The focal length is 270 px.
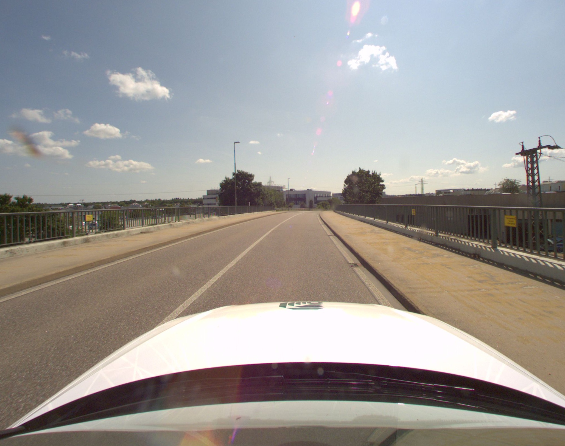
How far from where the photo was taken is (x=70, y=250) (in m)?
8.21

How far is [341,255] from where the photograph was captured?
746cm

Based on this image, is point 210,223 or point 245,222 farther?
point 245,222

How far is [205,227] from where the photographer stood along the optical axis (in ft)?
49.9

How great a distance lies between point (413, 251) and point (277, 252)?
3780 millimetres

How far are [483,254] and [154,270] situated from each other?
7332 mm

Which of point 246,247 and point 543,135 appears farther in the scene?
point 543,135

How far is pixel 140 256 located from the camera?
7.93m

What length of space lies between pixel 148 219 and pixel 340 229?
31.4ft

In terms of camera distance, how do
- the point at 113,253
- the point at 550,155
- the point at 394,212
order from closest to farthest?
the point at 113,253, the point at 394,212, the point at 550,155

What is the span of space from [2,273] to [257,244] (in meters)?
6.27

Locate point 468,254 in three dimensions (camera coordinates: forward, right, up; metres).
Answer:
(6.09, 4.36, -0.73)

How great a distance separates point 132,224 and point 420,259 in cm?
1189

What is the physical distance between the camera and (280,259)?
722cm

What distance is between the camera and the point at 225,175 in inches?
1992

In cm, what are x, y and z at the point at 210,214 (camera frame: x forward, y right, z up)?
(2231, -588, 76)

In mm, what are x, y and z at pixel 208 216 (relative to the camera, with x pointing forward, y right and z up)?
(21845, -5907, 603)

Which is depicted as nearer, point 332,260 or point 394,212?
point 332,260

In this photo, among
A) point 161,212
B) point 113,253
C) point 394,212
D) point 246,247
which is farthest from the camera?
point 161,212

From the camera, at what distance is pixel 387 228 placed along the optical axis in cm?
1219

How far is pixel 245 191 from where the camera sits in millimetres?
50098

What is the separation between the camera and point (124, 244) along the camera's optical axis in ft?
30.6

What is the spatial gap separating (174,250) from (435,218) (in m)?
8.28
